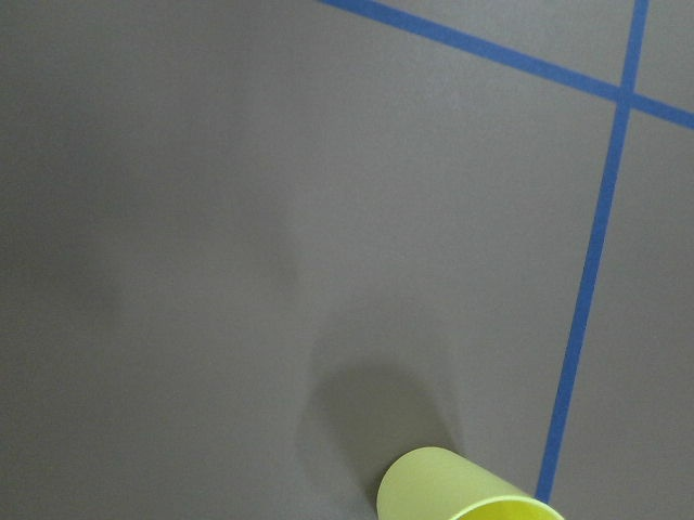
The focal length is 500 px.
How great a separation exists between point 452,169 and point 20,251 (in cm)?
22.0

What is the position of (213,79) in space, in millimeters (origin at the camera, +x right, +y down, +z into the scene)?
(-67, -92, 253)

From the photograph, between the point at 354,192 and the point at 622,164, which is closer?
the point at 354,192

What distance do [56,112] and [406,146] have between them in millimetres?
173

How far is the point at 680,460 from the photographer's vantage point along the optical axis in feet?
1.029

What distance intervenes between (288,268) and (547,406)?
0.560 ft

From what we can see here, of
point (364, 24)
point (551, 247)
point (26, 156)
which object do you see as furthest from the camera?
point (551, 247)

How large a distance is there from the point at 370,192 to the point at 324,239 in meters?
0.036

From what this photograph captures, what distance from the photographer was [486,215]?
0.932 feet

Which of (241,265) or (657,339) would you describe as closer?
(241,265)

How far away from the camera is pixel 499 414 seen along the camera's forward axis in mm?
287

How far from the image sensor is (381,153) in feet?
0.891

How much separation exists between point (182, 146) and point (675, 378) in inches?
12.57

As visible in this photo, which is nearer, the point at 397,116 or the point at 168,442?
the point at 168,442

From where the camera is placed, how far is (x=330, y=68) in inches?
10.46

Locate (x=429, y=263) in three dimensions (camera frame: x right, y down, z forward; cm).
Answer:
(4.5, 0.0, 27.7)

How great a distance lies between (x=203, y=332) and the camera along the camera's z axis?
25.1 centimetres

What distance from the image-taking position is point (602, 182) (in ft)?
0.984

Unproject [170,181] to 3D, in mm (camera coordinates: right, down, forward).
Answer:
(-87, -40, 248)

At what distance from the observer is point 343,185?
0.875ft

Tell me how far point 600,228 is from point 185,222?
23.5 cm

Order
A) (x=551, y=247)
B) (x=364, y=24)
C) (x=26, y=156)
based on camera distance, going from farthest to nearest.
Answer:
(x=551, y=247)
(x=364, y=24)
(x=26, y=156)

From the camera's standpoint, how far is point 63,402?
23.7cm
